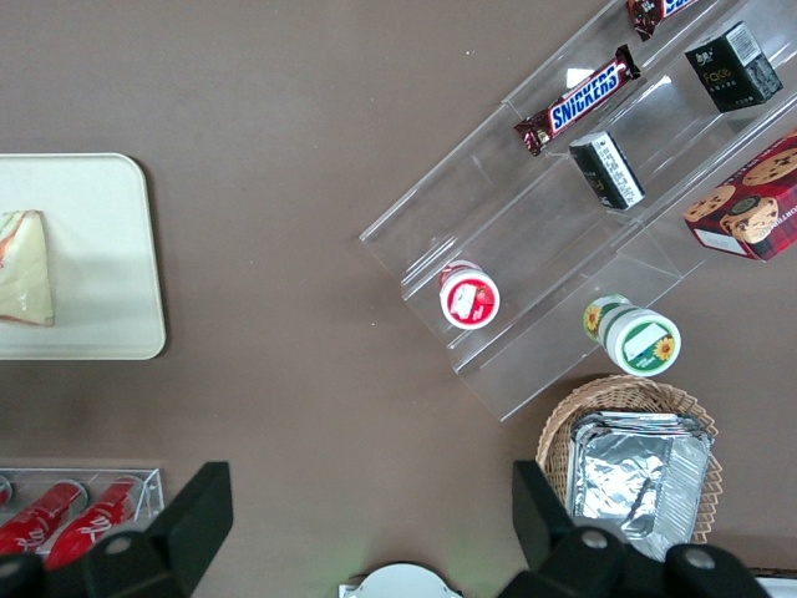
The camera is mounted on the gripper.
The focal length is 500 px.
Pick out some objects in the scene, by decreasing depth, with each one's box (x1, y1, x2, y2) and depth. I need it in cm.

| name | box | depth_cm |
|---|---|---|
| wicker basket | [537, 376, 722, 543] | 63.2 |
| clear plastic bin | [361, 0, 797, 419] | 59.5 |
| silver foil package | [565, 412, 712, 561] | 59.3 |
| chocolate bar | [514, 46, 640, 156] | 49.2 |
| chocolate bar | [569, 132, 645, 209] | 42.2 |
| white plastic cup | [440, 260, 501, 330] | 41.1 |
| white plastic cup | [584, 295, 681, 377] | 37.8 |

